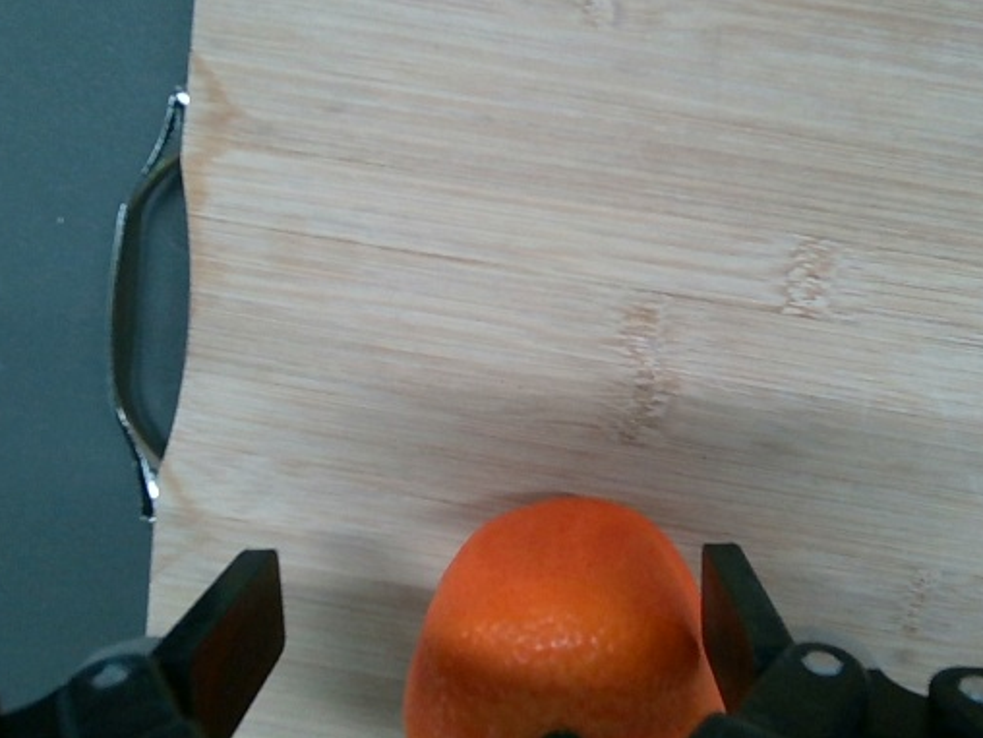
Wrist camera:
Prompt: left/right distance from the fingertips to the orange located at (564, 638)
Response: I'd say 15 millimeters right.

